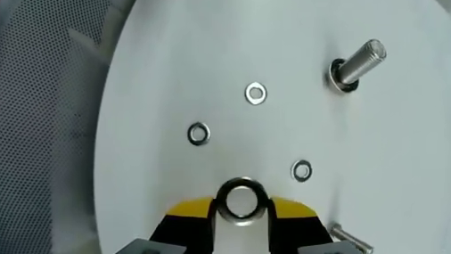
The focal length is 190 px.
Planning a pinch grasp on the small washer at (x=198, y=126): how wide is it (cm)? No need to be exact.
roughly 2 centimeters

Give me the direct distance from the large bolt at (x=345, y=72) to the small washer at (x=198, y=126). In cm, please. No need to be exact.
roughly 14 centimeters

